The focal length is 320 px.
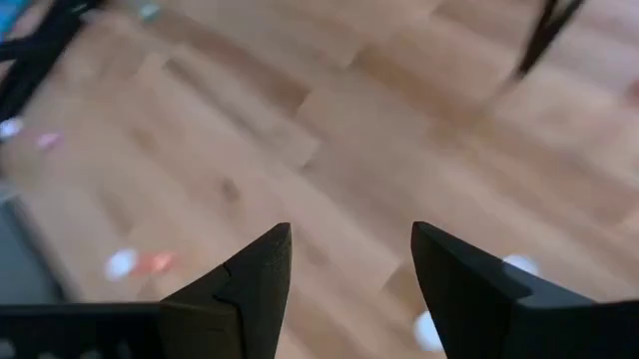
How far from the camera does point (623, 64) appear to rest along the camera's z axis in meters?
0.28

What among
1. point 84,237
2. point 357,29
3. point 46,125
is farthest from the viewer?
point 46,125

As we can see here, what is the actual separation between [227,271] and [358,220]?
263mm

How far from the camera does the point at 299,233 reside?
13.55 inches

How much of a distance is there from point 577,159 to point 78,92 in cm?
67.0

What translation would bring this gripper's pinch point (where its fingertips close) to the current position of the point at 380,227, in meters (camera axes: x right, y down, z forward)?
(0.043, 0.027, 0.209)

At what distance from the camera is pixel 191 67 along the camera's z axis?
0.44 meters

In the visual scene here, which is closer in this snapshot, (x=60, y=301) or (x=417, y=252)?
(x=417, y=252)

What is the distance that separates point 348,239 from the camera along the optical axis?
0.33m

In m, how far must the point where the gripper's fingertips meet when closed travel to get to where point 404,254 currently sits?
0.21

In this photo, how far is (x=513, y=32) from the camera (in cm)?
31.0

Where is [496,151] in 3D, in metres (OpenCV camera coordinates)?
(0.157, -0.028, 0.296)

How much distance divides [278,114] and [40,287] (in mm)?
423

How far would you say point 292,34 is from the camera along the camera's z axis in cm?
39.3

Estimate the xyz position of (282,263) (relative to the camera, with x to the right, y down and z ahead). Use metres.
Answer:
(-0.012, 0.023, 0.088)

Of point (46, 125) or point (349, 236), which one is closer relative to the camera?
point (349, 236)

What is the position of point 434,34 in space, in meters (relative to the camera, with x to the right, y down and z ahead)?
(0.113, -0.153, 0.335)

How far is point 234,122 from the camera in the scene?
39.8cm

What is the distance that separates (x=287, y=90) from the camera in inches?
14.99

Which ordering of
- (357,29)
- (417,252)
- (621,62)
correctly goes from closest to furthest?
(417,252) < (621,62) < (357,29)

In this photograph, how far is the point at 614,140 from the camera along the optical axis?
26.9 cm

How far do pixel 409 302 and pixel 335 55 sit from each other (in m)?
0.27

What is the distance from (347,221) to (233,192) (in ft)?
0.47

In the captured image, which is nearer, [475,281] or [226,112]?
[475,281]

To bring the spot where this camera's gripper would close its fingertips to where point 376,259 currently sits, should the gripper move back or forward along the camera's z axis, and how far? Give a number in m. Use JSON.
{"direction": "forward", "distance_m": 0.205}

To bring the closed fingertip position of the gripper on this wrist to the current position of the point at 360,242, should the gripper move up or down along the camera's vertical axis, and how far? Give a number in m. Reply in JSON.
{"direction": "down", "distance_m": 0.043}

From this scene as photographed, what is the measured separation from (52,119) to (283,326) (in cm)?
51.1
